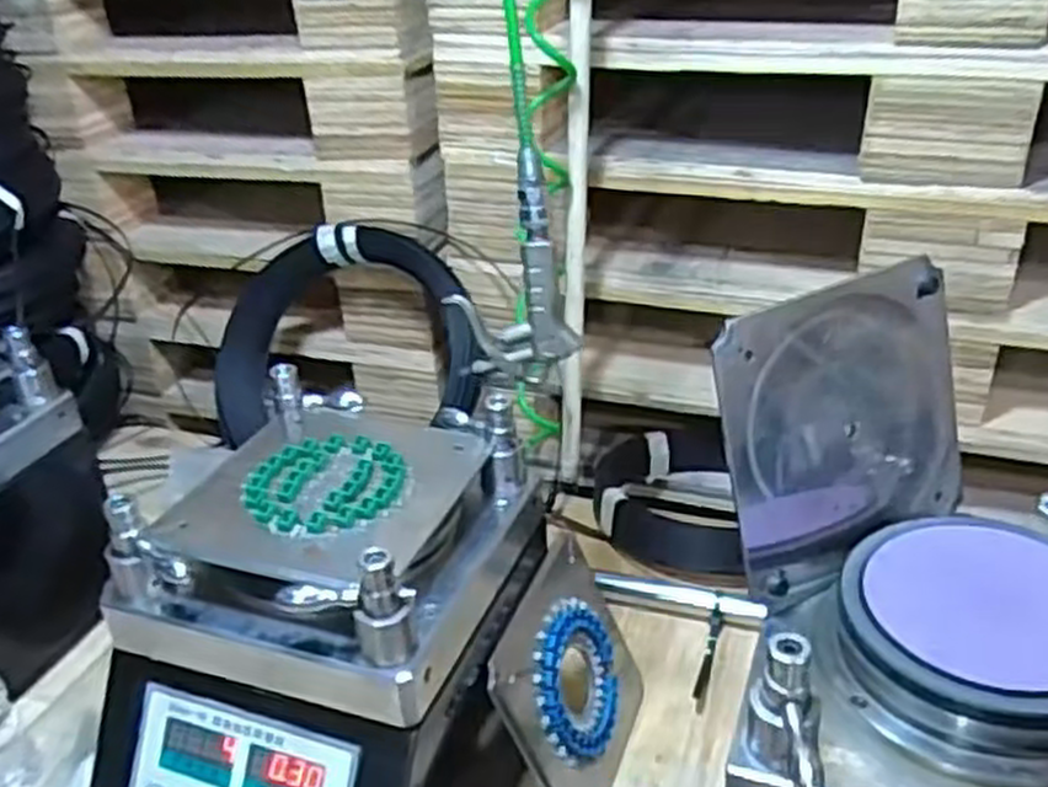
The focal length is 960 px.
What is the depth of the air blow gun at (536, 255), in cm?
70.9
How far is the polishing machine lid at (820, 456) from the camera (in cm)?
55.6
